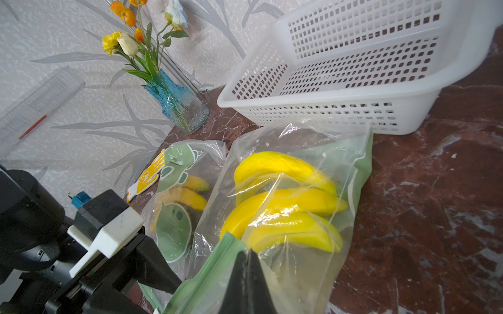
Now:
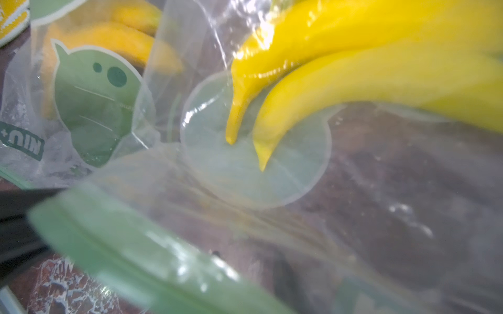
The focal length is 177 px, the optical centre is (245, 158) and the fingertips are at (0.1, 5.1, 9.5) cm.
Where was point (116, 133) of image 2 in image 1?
[174, 241]
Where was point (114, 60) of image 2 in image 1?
[179, 208]
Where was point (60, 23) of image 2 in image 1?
[165, 193]
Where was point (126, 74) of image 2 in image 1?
[182, 214]
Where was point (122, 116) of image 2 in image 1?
[178, 233]
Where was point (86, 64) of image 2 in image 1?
[170, 210]
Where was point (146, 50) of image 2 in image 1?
[193, 202]
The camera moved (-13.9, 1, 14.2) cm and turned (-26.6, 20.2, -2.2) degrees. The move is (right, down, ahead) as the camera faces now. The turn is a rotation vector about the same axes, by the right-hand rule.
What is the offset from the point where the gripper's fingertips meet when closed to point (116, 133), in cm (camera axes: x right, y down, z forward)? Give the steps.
In image 1: (174, 241)
Lens distortion: small, but non-square pixels can throw off triangulation
Estimated depth: about 16.2 cm
Right of the camera = (x - centre x) * depth / focal length = (116 - 245) * 16.2 / 177 = -11.8 cm
Down from the camera = (y - centre y) * depth / focal length = (133 - 158) * 16.2 / 177 = -2.3 cm
Offset = (right, down, depth) - fingertips = (-11.8, -2.3, 16.2) - (0.1, 5.1, 9.5) = (-11.9, -7.4, 6.7) cm
Between the fingers? no
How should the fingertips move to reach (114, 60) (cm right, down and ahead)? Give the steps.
In image 1: (179, 208)
Lens distortion: small, but non-square pixels can throw off triangulation
Estimated depth: about 15.2 cm
Right of the camera: about -11.3 cm
Down from the camera: about -7.9 cm
Offset = (right, down, depth) - fingertips = (-11.3, -7.9, 15.2) - (0.1, 5.1, 9.5) = (-11.4, -13.0, 5.7) cm
Between the fingers? no
